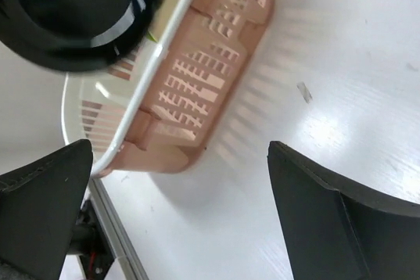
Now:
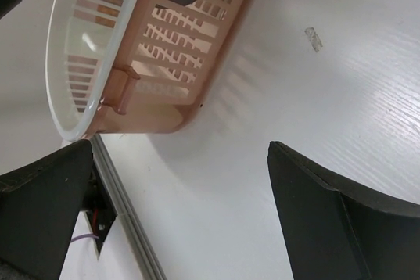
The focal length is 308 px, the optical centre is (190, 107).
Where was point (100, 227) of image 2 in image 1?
[97, 271]
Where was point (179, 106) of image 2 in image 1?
[186, 148]
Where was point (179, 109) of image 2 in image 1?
[185, 151]
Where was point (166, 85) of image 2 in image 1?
[177, 128]
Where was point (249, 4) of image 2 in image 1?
[248, 62]
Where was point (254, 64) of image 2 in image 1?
[254, 112]
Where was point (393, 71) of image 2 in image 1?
[369, 118]
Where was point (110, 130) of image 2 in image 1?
[127, 166]
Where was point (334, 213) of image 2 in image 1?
on the gripper
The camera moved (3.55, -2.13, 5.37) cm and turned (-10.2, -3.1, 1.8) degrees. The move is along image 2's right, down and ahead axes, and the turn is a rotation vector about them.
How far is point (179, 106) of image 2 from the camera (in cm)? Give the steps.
Match in image 1: (186, 148)
Lens distortion: small
Without the rotation = (186, 148) rotated by (10.2, 3.1, -1.8) degrees = (203, 93)
Disparity in x = 203 - 179 = 24 px
Pixels from centre = 203 - 190 = 13 px
Depth = (focal length · move right - pixels from centre · move ahead) / disparity = (308 · 3.55 - 13 · 5.37) / 24 = (1093.4 - 69.81) / 24 = 1023.59 / 24 = 42.6 cm
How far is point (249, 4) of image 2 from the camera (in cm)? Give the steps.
Match in image 1: (248, 62)
Lens distortion: small
Without the rotation = (248, 62) rotated by (10.2, 3.1, -1.8) degrees = (266, 1)
Disparity in x = 266 - 249 = 17 px
Pixels from centre = 266 - 190 = 76 px
Depth = (focal length · move right - pixels from centre · move ahead) / disparity = (308 · 3.55 - 76 · 5.37) / 17 = (1093.4 - 408.12) / 17 = 685.28 / 17 = 40.3 cm
